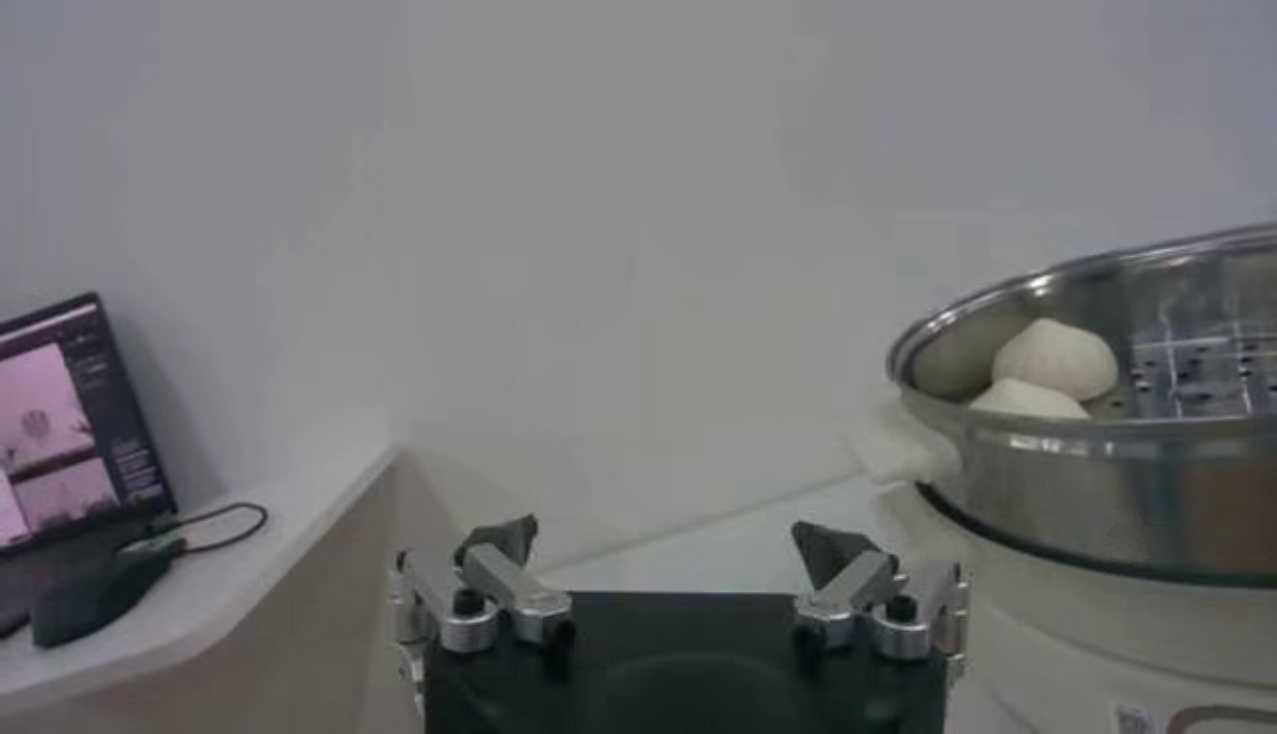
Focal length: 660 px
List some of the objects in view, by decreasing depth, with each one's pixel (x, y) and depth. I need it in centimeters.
laptop: [82, 479], 70.6 cm
black computer mouse: [82, 605], 47.0 cm
white steamed bun: [1050, 354], 44.2 cm
white steamed bun: [1006, 395], 38.5 cm
white electric cooker: [1120, 551], 28.1 cm
metal steamer pot: [1172, 475], 25.5 cm

